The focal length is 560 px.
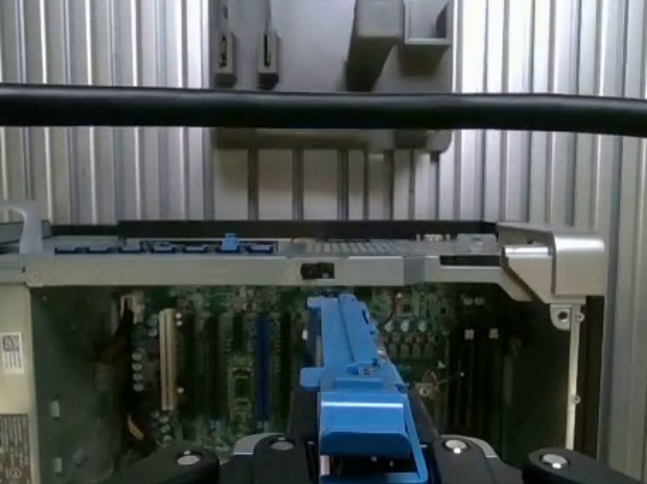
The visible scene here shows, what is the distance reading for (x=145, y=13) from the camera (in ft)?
1.568

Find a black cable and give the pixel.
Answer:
(313, 109)

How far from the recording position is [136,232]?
0.480 meters

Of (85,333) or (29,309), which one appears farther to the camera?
(85,333)

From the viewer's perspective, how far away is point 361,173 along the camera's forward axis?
19.32 inches

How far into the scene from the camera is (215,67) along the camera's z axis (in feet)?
1.495

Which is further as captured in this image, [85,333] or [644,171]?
[644,171]

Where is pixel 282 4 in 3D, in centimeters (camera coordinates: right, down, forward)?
(-3.5, -20.1, 47.2)

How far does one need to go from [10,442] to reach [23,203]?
151 millimetres

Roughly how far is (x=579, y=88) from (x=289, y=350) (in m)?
0.339

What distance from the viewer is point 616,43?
1.590ft

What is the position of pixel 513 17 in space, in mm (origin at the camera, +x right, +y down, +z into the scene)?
(163, -193, 482)

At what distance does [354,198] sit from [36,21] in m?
0.316

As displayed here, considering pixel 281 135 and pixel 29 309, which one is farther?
pixel 281 135

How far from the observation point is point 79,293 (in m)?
0.396

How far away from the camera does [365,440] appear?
10.6 cm

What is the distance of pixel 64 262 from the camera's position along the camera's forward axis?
12.77 inches
